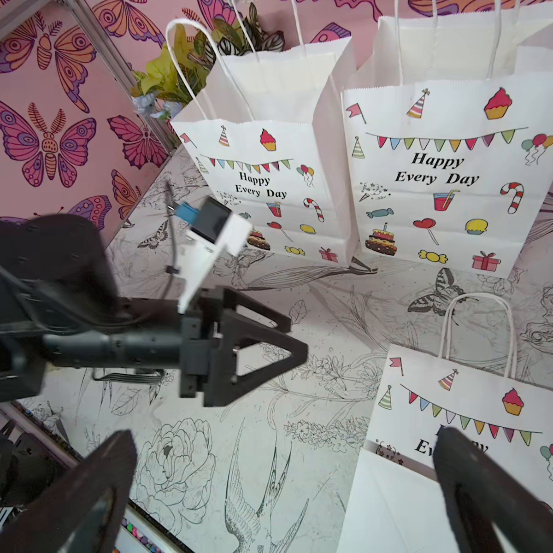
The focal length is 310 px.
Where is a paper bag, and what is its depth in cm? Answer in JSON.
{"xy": [258, 129], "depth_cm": 35.2}
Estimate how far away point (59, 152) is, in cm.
71.9
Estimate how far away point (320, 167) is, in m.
0.357
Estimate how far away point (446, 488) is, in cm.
9.3
